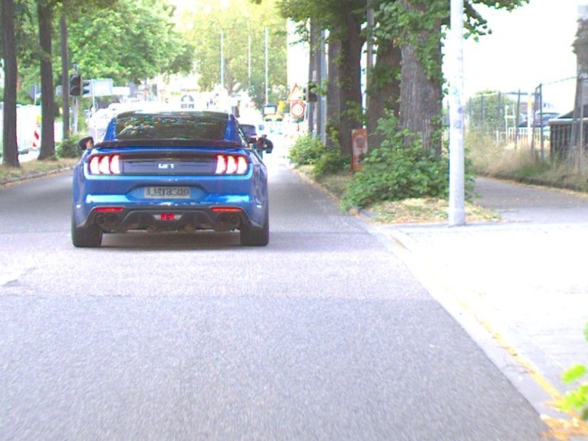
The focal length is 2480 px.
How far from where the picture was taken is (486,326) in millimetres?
16119

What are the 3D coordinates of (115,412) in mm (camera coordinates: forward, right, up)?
(11589, -830, -885)

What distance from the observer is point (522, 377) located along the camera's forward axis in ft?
43.0

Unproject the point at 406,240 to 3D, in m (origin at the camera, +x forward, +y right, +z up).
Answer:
(25.71, 1.16, -0.21)

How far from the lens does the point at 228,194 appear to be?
23.0 meters

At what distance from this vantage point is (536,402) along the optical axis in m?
12.1

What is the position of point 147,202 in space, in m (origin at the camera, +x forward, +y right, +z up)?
(22.98, -1.36, 0.17)

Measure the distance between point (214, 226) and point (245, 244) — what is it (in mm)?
897

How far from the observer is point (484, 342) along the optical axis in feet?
49.1

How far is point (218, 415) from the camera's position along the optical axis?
37.8 feet

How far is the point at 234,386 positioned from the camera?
12.7m

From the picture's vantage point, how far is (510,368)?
1354cm

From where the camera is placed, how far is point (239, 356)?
1407 cm
